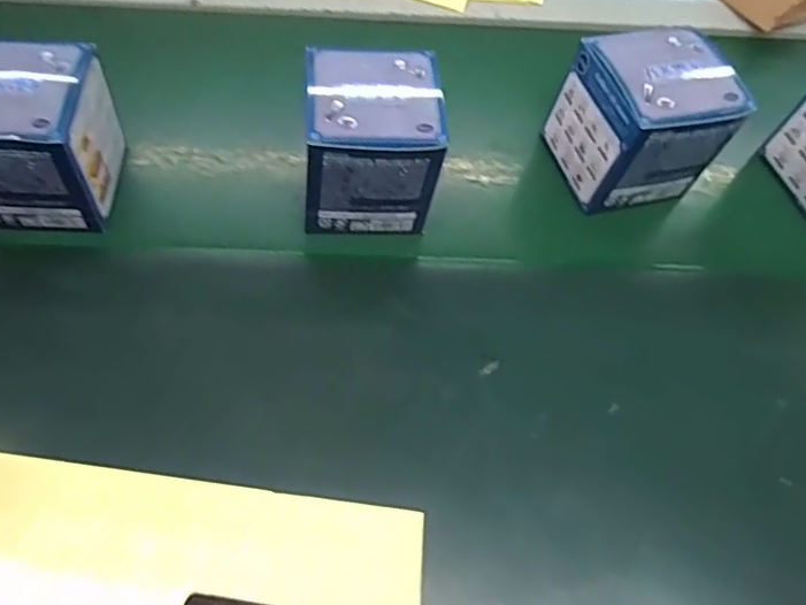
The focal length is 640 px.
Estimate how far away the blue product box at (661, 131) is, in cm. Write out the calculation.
Edges: (549, 111), (754, 111)
Physical size ≈ 13.9 cm
Size in the image = 754 − 549 = 205 px
Distance from the camera = focal length × physical size / size in the image = 640 × 13.9 / 205 = 43.4 cm
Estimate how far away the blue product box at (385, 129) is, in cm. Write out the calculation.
Edges: (377, 50), (377, 234)
Physical size ≈ 11.8 cm
Size in the image = 234 − 50 = 184 px
Distance from the camera = focal length × physical size / size in the image = 640 × 11.8 / 184 = 41.0 cm
